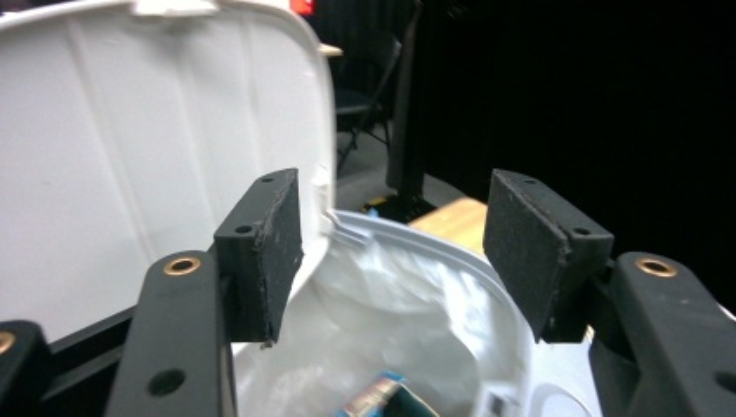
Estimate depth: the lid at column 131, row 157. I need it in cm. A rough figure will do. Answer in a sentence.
The camera is separated from the lid at column 131, row 157 by 13 cm.
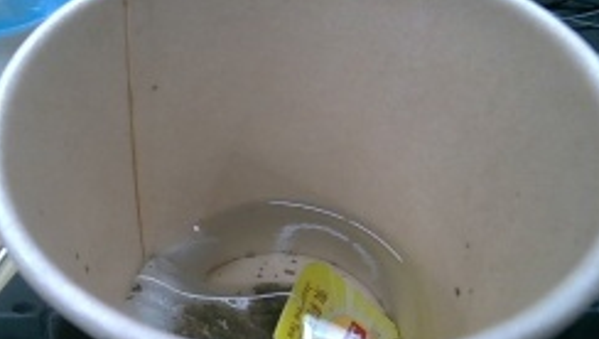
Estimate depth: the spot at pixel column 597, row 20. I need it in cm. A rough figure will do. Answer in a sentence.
The camera is separated from the spot at pixel column 597, row 20 by 190 cm.
